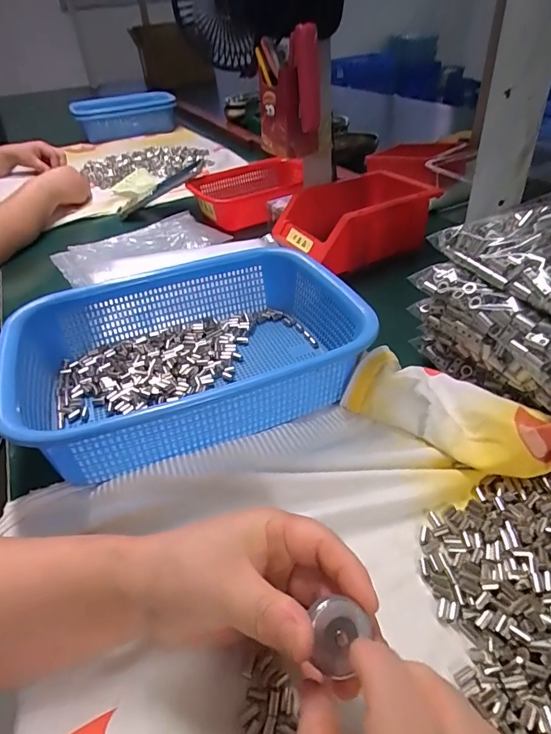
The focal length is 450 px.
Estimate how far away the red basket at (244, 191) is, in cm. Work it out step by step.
Endpoints: (198, 204), (303, 176)
Actual span ≈ 18.5 cm
Span in pixels = √((303 − 198)² + (204 − 176)²) = 109 px
Distance from the camera = focal length × actual span / span in pixels = 450 × 18.5 / 109 = 76.4 cm
